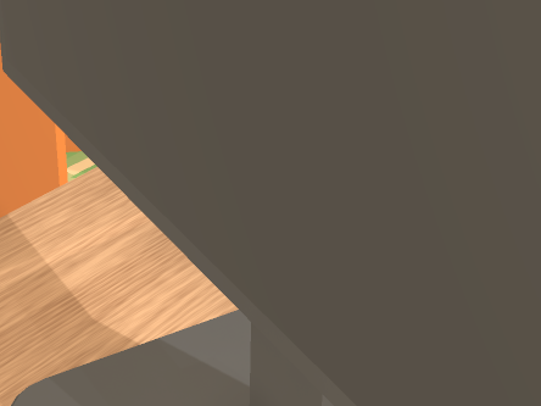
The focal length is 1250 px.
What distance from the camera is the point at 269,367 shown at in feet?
1.761

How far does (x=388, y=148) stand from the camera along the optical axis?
396mm

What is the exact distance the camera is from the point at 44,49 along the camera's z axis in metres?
0.642

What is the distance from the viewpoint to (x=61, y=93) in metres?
0.638

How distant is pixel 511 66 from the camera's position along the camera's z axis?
0.334 metres

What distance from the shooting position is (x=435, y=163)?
1.233 ft

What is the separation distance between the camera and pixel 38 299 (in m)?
0.671

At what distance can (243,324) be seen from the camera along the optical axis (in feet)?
2.097

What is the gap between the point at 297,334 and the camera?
484 millimetres
